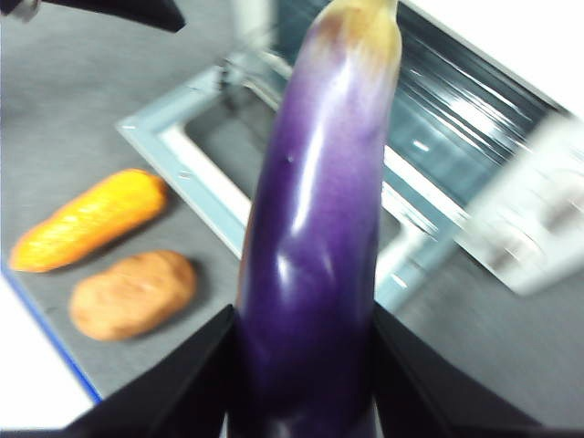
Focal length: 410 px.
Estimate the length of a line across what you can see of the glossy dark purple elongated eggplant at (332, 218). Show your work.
Real size ~ 3.0 cm
Edges: (251, 211), (378, 222)
Apparent size = sqrt((378 - 251)**2 + (222 - 211)**2) = 127 px
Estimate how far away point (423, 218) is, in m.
0.390
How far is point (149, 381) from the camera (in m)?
0.079
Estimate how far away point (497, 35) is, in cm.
23.9
